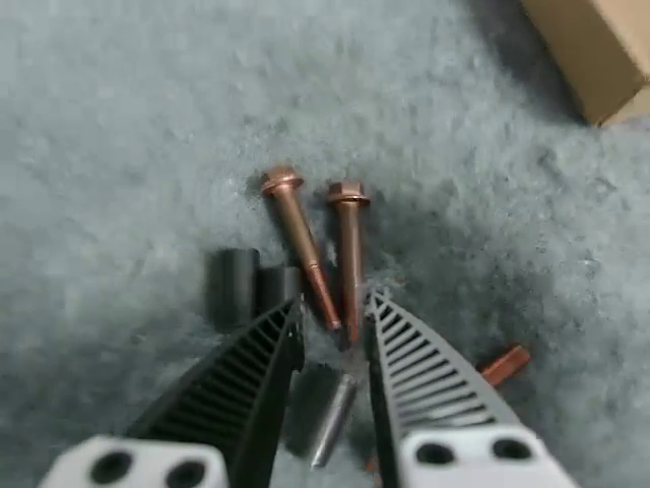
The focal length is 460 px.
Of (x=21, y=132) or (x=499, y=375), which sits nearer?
(x=499, y=375)

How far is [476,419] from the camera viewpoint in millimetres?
78

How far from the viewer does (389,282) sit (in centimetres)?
20.5

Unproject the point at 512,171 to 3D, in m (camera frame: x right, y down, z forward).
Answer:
(0.089, -0.035, 0.218)

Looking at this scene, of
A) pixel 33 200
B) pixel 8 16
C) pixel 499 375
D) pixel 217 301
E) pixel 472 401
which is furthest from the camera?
pixel 8 16

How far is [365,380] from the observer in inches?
7.61

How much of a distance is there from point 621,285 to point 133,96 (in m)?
0.26

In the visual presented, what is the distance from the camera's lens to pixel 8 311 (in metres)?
0.21

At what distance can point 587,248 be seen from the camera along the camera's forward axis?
20.4cm

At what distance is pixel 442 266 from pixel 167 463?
0.515 feet

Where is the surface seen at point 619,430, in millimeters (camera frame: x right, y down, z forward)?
(117, 74, 182)

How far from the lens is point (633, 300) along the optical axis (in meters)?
0.20

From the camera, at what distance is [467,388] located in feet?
0.28

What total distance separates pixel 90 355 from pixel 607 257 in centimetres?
23.2

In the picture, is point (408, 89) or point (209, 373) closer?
point (209, 373)

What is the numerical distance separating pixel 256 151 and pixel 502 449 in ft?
0.61

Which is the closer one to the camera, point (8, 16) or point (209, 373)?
point (209, 373)

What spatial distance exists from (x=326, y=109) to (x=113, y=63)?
0.12 m

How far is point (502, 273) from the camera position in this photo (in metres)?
0.20

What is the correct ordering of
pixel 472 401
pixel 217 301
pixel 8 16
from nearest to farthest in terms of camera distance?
pixel 472 401 < pixel 217 301 < pixel 8 16

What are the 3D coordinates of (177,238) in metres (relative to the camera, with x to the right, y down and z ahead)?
(-0.070, -0.004, 0.218)

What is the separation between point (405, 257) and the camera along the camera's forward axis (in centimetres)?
20.8

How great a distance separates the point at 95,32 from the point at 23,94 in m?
0.05
